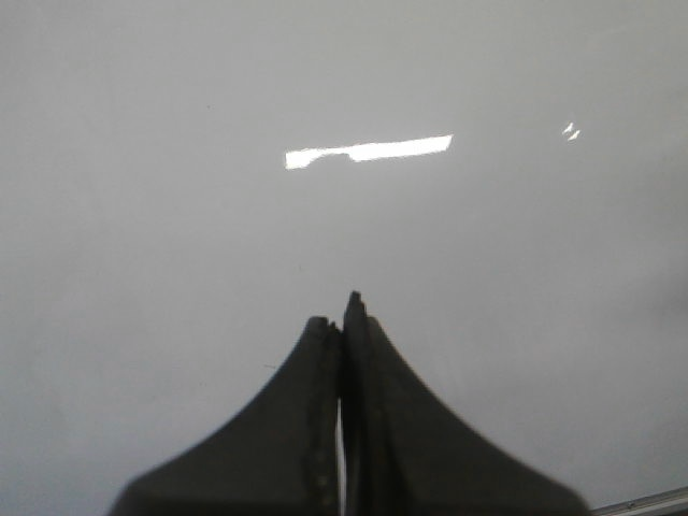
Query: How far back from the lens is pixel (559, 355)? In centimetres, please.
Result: 40.4 centimetres
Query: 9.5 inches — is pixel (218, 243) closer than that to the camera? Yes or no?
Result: no
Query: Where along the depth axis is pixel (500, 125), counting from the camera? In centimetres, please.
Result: 38.9 centimetres
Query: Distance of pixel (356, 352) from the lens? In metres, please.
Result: 0.107 metres
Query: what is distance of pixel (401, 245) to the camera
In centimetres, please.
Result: 38.2 centimetres
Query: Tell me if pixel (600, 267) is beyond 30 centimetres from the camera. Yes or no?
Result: yes
